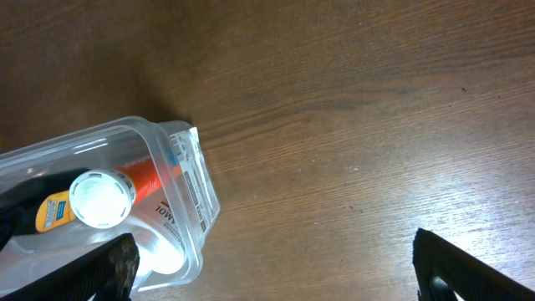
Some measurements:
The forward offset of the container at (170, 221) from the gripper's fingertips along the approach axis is 0.098 m.
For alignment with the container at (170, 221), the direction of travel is left.
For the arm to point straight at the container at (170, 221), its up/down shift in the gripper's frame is 0.069 m down.
